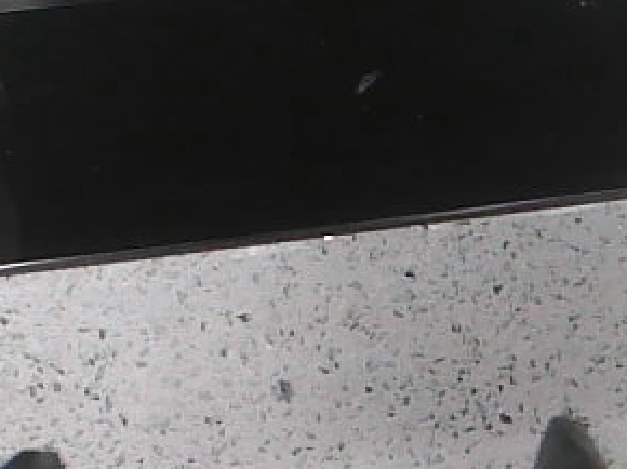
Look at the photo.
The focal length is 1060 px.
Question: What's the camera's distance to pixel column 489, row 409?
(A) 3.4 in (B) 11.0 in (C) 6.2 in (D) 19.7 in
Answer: B

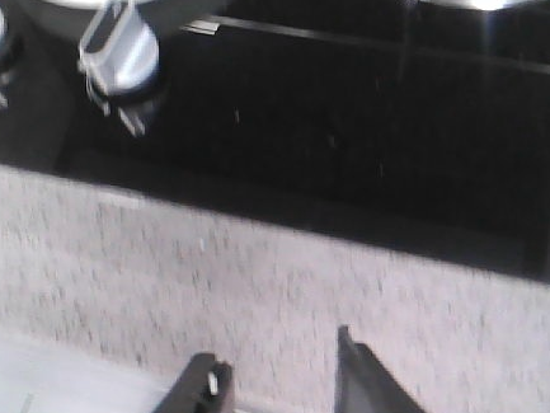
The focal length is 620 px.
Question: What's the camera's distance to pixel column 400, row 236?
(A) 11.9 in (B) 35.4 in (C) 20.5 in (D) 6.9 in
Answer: A

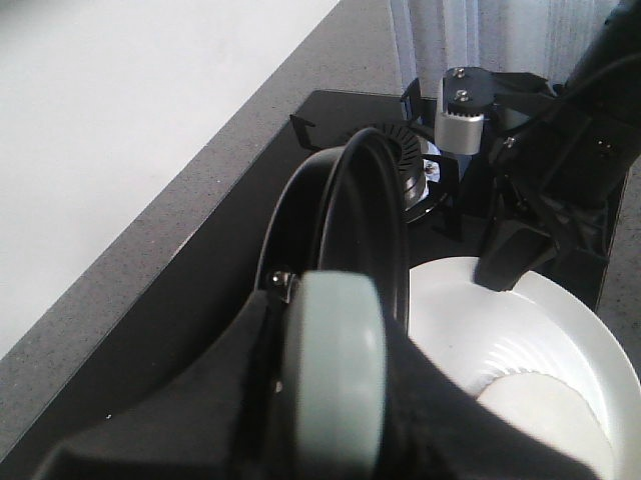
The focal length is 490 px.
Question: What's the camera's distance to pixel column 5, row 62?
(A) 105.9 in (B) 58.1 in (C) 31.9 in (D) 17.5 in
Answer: D

